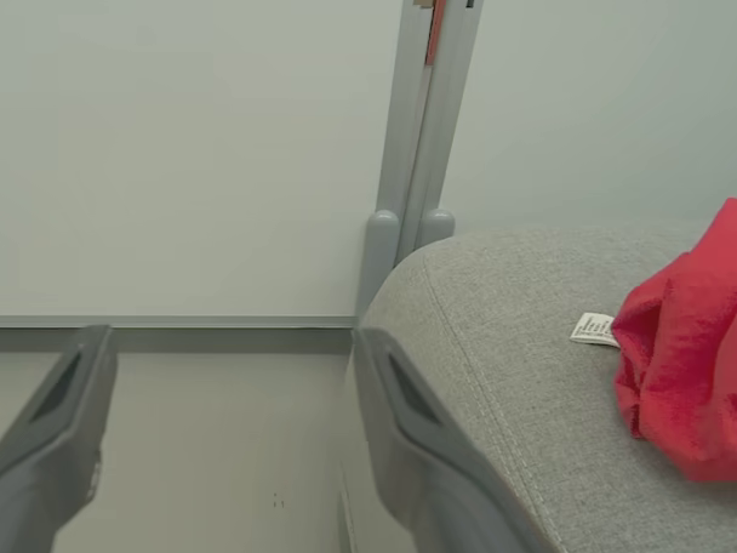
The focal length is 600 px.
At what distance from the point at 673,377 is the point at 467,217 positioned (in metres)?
0.514

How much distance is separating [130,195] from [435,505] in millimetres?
680

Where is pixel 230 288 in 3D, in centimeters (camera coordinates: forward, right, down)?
(77.4, -18.0, 1.5)

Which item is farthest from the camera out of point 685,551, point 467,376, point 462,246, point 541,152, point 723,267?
point 541,152

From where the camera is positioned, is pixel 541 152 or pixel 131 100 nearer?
pixel 131 100

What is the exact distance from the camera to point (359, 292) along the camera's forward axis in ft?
2.644

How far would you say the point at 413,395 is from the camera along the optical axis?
0.313 feet

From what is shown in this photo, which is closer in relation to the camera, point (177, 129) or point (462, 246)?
point (462, 246)

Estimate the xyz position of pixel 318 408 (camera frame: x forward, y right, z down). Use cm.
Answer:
(77.1, -6.4, 16.9)

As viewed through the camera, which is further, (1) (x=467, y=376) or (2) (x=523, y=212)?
(2) (x=523, y=212)

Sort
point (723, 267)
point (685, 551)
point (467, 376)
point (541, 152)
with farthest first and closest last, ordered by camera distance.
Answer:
point (541, 152) > point (467, 376) > point (723, 267) > point (685, 551)

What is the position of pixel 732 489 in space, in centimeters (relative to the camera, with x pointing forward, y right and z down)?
(27.7, 14.4, 8.7)

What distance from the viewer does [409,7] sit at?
64.9 cm

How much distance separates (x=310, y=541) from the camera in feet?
1.987

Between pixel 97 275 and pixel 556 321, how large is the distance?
57.0cm

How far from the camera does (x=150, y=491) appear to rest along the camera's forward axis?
620 millimetres

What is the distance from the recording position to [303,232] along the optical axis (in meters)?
0.754

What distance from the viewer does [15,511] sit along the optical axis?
2.46 inches

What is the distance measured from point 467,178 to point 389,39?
0.629 ft

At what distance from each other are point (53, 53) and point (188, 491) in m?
0.503

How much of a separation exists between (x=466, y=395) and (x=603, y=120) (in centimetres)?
50.7

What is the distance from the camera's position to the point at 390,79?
682mm

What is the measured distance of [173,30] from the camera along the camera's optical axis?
60.2 cm
